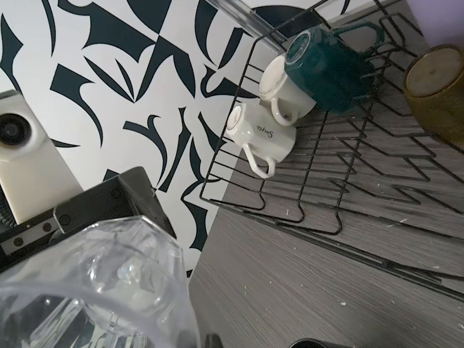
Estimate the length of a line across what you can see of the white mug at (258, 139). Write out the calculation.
Real size ≈ 12.0 cm
Opposite edges: (228, 119), (284, 157)
Apparent size = √((284 - 228)² + (157 - 119)²) = 68 px
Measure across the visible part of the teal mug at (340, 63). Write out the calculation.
Real size ≈ 11.9 cm
Opposite edges: (287, 50), (372, 72)
Apparent size = √((372 - 287)² + (72 - 50)²) = 88 px
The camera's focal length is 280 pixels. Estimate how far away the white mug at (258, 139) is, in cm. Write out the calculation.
Depth = focal length × real size / apparent size = 280 × 12.0 / 68 = 49.4 cm
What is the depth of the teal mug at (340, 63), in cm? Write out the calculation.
Depth = focal length × real size / apparent size = 280 × 11.9 / 88 = 37.9 cm
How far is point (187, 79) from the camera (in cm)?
70.1
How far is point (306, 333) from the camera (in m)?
0.398
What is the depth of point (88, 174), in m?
0.659
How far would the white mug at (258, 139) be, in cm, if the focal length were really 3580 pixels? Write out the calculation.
Depth = focal length × real size / apparent size = 3580 × 12.0 / 68 = 631.8 cm
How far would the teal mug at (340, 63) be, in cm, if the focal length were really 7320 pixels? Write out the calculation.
Depth = focal length × real size / apparent size = 7320 × 11.9 / 88 = 989.9 cm
